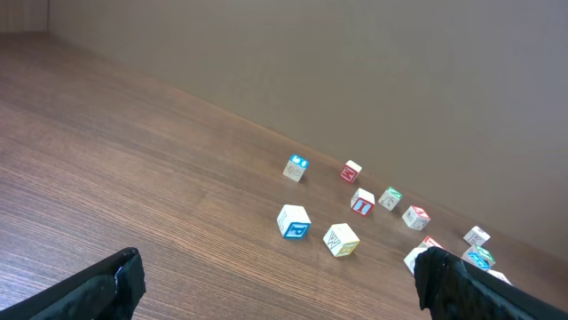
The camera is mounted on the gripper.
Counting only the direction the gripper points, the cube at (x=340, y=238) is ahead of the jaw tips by 8.5 in.
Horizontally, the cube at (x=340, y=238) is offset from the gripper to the right.
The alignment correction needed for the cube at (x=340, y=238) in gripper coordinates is 2.8 in right and 7.0 in down.
